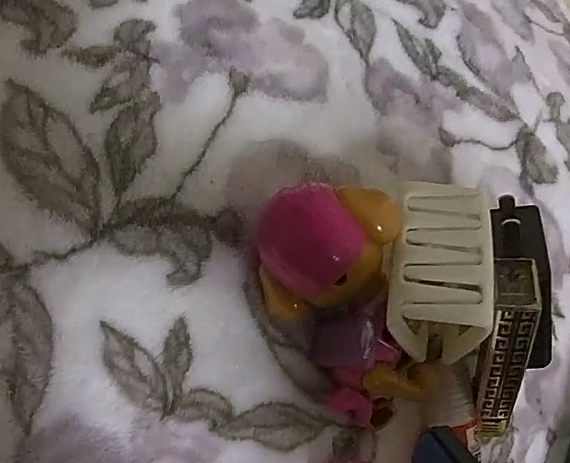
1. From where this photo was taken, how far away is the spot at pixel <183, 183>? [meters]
0.157 meters, roughly.
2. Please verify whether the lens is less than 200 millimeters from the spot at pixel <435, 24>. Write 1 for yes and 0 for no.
0
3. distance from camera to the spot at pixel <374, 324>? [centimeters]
It's about 14.2 centimeters away.
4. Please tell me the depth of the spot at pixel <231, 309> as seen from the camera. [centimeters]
Looks like 15.2 centimeters.
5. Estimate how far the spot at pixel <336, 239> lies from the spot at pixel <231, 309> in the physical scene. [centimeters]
That's roughly 4.1 centimeters.
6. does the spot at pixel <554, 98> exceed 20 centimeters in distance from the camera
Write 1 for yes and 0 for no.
1
